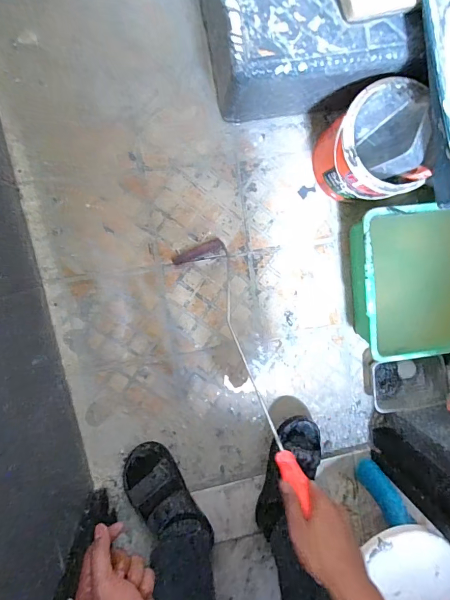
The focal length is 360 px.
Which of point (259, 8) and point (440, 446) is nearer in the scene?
point (259, 8)

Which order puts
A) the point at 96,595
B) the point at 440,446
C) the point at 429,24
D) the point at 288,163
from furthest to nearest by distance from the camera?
the point at 288,163 > the point at 440,446 > the point at 429,24 > the point at 96,595

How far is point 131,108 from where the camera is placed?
0.75 metres

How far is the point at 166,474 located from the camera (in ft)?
2.55

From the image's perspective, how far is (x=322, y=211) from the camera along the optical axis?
32.19 inches

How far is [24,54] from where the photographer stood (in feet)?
2.29

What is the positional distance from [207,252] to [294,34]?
41.2 centimetres

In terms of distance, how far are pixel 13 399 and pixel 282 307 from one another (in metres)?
0.55

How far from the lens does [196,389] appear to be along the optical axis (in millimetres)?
828

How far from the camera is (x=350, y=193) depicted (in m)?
0.73

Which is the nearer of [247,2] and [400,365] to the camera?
[247,2]

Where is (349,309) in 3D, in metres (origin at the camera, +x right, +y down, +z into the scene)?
(0.292, 0.022, 0.848)

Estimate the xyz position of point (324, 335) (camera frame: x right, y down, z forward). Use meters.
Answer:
(0.233, 0.084, 0.854)

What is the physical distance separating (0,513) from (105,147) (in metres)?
0.65

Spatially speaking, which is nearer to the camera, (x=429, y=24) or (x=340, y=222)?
(x=429, y=24)

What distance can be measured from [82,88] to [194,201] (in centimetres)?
31.3

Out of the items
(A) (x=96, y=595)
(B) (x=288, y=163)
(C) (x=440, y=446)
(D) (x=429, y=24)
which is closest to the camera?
(A) (x=96, y=595)

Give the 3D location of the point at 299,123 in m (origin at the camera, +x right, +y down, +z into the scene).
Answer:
(0.161, -0.384, 0.788)

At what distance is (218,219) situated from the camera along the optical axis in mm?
789

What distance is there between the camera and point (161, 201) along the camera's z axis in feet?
2.55

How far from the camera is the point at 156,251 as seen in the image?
783 mm

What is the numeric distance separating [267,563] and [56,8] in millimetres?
1284

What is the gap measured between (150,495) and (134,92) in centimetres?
84.3
